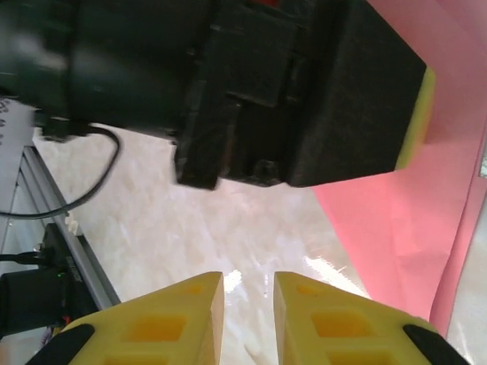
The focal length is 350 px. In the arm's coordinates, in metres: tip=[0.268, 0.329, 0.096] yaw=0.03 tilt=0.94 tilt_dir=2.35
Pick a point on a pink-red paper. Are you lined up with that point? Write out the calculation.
Pink-red paper: at (404, 223)
Spot straight below the gripper: (382, 259)
Offset right in the picture ≈ 0.010 m
Offset up in the picture ≈ 0.016 m
Picture right, in the arm's axes = (cos(yaw), sin(yaw)) = (cos(0.03), sin(0.03)) = (1.000, 0.030)
Picture up, in the arm's axes = (-sin(yaw), cos(yaw)) = (-0.030, 1.000)
Move = offset right * picture right + offset up * picture up = 0.010 * (1.000, 0.030) + 0.016 * (-0.030, 1.000) = (0.010, 0.016) m
Goal = tip + move = (0.268, 0.329) + (0.010, 0.016) = (0.278, 0.345) m
Length of the move = sqrt(0.010^2 + 0.016^2) = 0.019 m
Lined up (within 0.02 m)? 0.019 < 0.02, so yes
